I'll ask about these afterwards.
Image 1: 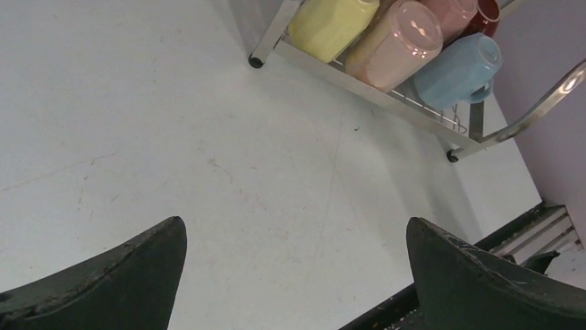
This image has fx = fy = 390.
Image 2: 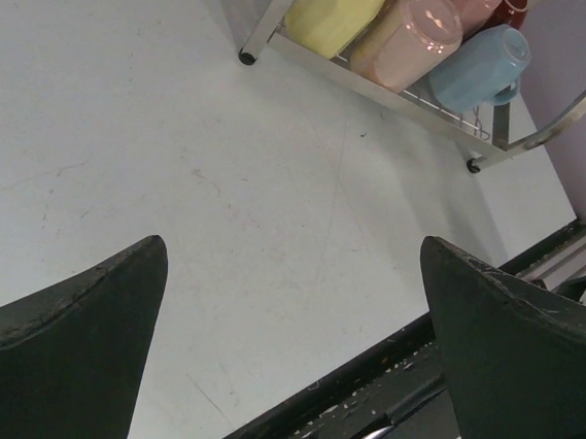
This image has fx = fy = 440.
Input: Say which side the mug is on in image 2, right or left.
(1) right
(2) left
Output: (1) right
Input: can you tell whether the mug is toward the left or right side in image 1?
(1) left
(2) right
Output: (2) right
